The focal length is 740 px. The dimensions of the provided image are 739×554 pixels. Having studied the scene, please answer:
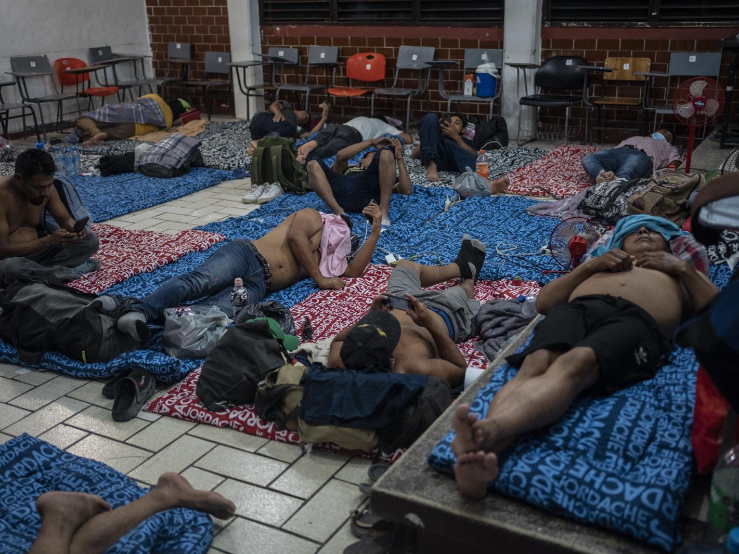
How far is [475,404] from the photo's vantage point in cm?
265

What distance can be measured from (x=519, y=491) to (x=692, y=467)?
0.57 metres

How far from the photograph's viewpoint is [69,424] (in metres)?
3.39

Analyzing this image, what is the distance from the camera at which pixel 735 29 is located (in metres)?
8.21

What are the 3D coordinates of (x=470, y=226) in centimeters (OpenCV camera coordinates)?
(81, -41, 589)

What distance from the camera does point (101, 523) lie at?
242 cm

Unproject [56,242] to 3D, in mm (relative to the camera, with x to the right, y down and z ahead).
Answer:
(-2045, -223, 4789)

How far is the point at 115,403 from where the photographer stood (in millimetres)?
3457

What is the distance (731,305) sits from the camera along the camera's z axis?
6.25 ft

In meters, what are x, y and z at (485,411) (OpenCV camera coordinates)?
(0.41, 0.47, 2.59)

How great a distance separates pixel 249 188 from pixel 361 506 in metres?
5.18

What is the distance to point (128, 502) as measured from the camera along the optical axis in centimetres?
273

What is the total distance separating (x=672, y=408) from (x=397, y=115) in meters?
8.43

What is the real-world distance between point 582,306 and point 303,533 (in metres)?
1.37

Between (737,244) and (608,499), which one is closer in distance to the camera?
(608,499)

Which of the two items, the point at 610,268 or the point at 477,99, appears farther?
the point at 477,99

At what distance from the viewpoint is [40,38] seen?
10500 millimetres

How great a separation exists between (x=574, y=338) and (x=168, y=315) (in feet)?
7.13

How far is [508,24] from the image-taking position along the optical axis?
9271 millimetres

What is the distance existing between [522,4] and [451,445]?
26.0 ft

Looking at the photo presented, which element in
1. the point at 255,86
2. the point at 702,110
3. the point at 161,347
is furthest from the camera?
the point at 255,86

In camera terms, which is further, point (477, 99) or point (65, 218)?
point (477, 99)

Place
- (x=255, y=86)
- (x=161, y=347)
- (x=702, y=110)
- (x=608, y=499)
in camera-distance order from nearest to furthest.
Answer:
(x=608, y=499)
(x=161, y=347)
(x=702, y=110)
(x=255, y=86)
